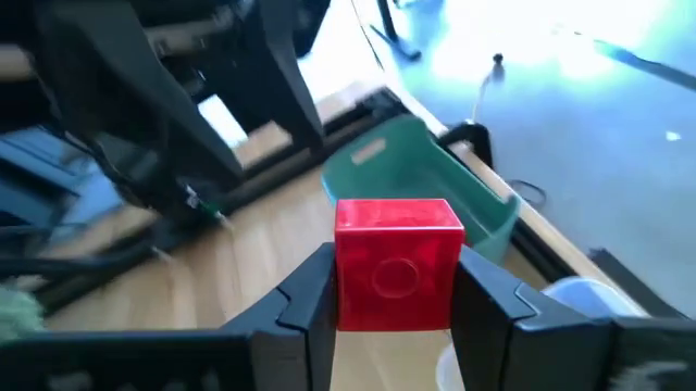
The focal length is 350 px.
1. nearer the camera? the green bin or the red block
the red block
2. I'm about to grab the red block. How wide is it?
1.2 inches
